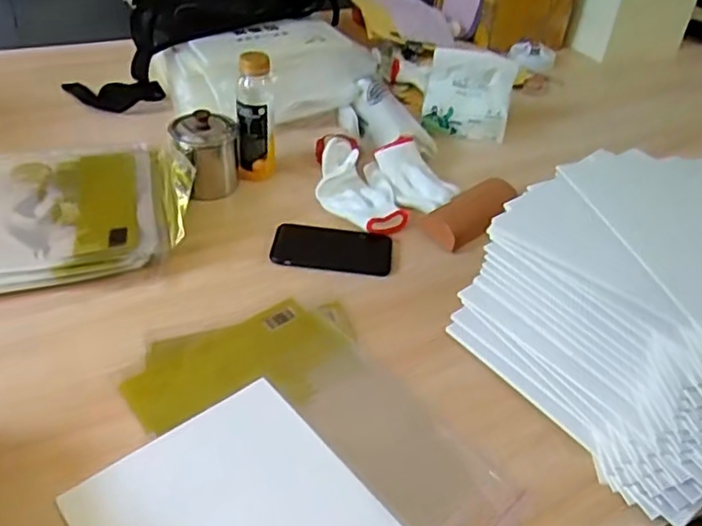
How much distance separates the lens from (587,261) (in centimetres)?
54.6

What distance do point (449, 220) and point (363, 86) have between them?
32.6 cm

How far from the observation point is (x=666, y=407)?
1.663 feet

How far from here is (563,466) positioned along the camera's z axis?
1.907 ft

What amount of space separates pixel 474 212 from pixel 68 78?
73.9 cm

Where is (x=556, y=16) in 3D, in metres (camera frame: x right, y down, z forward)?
(0.425, -0.510, 1.275)

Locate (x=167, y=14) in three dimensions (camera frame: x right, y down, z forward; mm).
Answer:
(-286, -388, 983)

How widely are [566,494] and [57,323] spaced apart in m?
0.54

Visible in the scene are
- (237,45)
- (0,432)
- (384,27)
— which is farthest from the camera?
(384,27)

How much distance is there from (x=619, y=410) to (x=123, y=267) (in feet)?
1.76

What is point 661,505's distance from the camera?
53.7cm

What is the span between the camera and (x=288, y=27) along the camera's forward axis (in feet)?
3.47

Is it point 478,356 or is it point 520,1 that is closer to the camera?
point 478,356

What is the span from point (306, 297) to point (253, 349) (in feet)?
0.33

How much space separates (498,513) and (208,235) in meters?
0.46

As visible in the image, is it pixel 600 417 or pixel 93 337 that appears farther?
pixel 93 337

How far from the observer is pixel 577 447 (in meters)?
0.59

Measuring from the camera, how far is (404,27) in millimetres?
1219

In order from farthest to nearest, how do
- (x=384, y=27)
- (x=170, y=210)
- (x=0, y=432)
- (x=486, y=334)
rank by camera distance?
(x=384, y=27) > (x=170, y=210) > (x=486, y=334) > (x=0, y=432)

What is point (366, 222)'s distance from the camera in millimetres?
805

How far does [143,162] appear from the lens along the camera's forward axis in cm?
87.6

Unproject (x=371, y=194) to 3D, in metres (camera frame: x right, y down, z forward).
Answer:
(0.029, -0.096, 0.869)

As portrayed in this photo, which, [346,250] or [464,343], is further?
[346,250]
